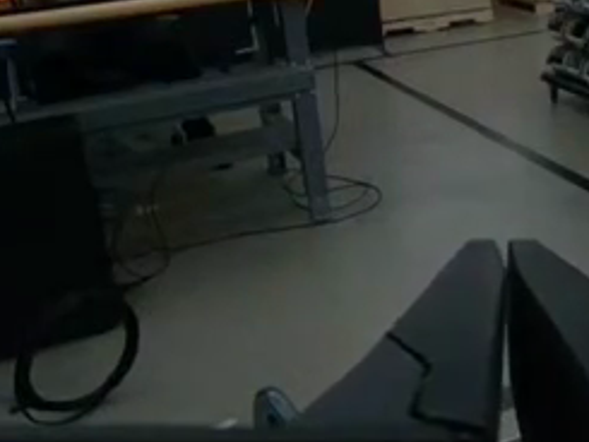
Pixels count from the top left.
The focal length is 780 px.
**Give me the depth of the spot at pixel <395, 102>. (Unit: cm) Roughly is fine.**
424 centimeters

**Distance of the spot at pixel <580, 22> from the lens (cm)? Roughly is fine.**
366 centimeters

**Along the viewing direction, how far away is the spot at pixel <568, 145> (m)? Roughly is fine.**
3.31 meters

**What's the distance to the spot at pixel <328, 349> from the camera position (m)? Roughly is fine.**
2.11 meters

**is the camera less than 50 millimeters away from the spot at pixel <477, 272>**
Nope

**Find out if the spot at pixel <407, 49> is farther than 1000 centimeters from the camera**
Nope

